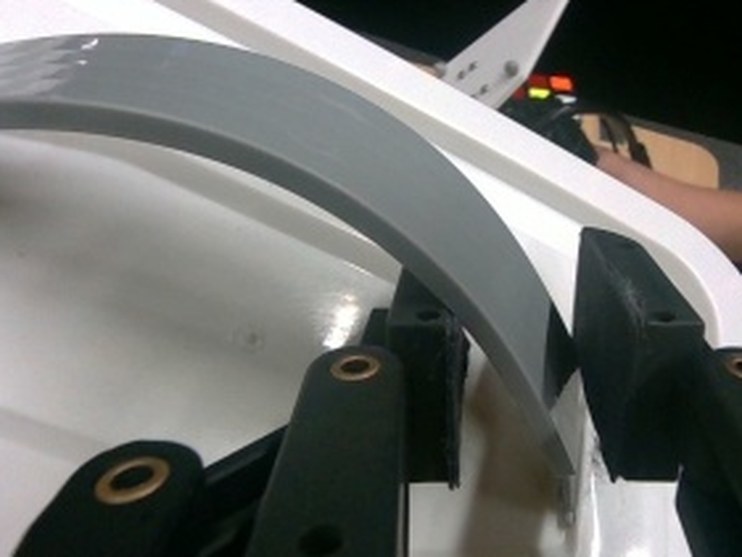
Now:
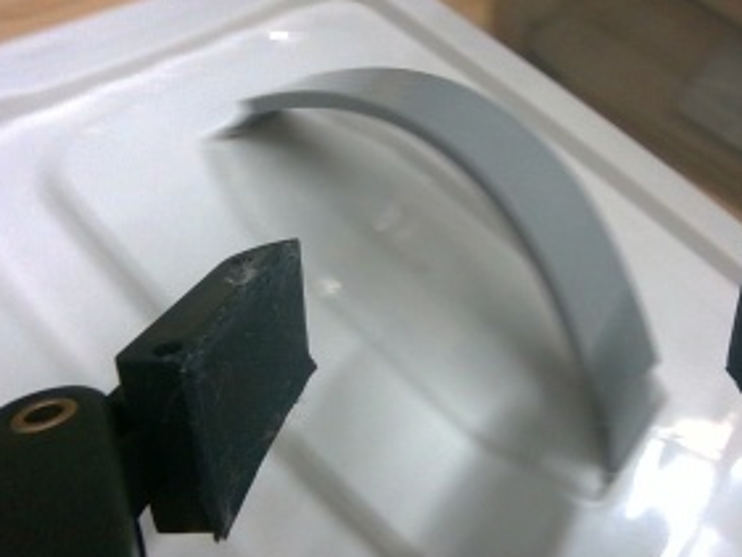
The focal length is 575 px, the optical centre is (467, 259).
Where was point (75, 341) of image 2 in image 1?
out of view
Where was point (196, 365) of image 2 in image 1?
on the gripper
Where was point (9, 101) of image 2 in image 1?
out of view
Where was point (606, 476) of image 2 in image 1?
out of view
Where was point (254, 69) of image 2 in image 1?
out of view
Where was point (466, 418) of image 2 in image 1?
out of view
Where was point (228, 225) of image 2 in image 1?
out of view
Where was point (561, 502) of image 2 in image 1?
out of view
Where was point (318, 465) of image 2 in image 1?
out of view
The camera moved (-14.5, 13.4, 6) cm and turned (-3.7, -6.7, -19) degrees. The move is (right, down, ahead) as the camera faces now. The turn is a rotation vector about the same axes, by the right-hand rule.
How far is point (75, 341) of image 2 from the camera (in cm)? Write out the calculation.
Same point in image 1: out of view, so can't triangulate
Estimated depth ≈ 12.0 cm
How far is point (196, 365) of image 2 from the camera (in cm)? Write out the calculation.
Same point in image 1: it moves with the camera, so can't triangulate
Estimated depth ≈ 6.4 cm
